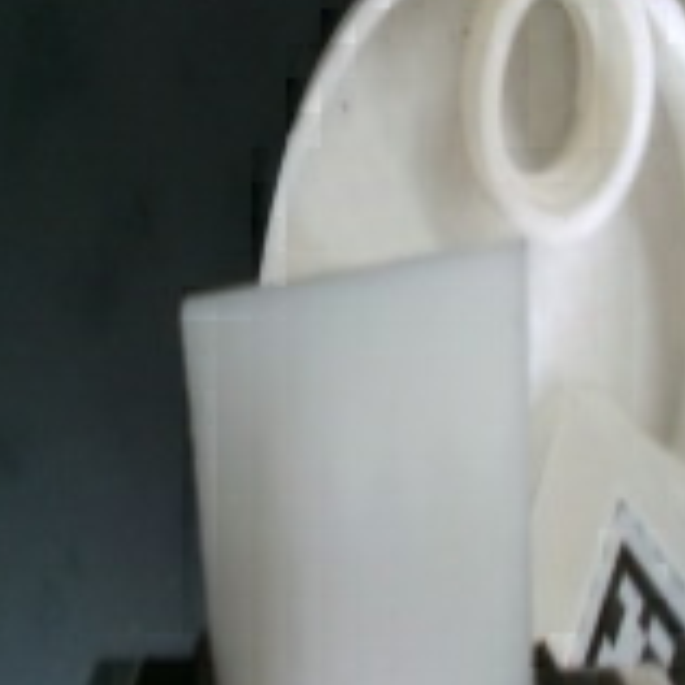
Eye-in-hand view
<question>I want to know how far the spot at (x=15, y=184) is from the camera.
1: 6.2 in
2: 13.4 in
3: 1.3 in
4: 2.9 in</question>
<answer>1</answer>
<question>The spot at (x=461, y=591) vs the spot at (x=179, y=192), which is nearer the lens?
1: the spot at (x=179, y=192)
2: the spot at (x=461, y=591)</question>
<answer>2</answer>
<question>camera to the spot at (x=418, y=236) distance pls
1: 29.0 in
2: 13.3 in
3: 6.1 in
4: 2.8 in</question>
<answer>3</answer>
